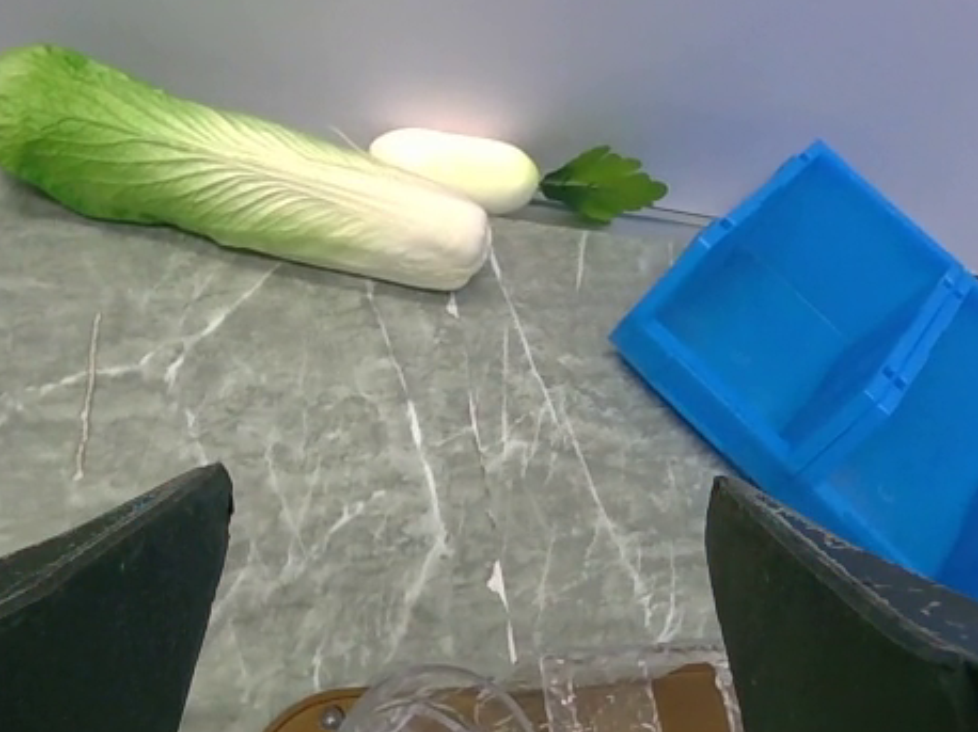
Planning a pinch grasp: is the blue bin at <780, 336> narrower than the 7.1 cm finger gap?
no
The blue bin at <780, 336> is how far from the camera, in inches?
27.1 in
